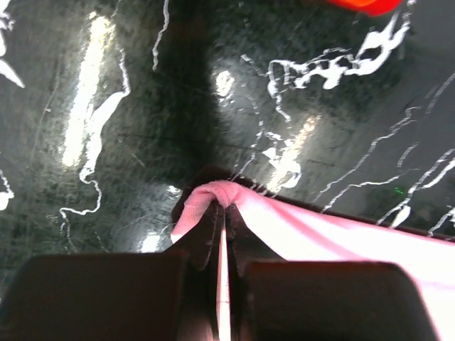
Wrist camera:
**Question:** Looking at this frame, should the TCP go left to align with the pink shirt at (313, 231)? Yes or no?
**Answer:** No.

